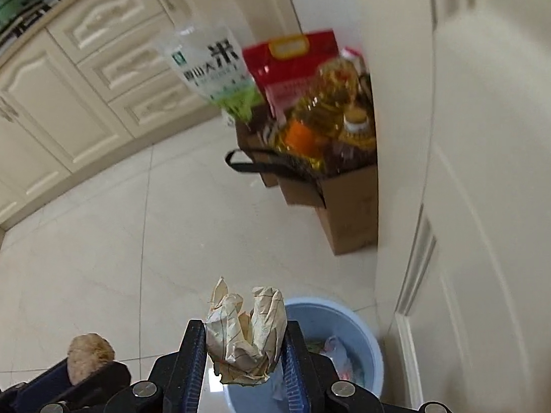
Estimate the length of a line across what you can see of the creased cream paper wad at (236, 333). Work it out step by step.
Physical size ≈ 3.0 cm
Opposite edges: (205, 327), (281, 342)
Size in the image = √((281 - 205)² + (342 - 327)²) = 77 px
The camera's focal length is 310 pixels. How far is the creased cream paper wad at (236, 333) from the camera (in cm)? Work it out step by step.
Depth = focal length × physical size / size in the image = 310 × 3.0 / 77 = 12.1 cm
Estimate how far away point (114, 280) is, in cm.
104.9
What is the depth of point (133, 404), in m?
0.07
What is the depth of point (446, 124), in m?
0.13
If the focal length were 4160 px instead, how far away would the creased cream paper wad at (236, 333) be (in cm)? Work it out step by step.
Depth = focal length × physical size / size in the image = 4160 × 3.0 / 77 = 162.1 cm
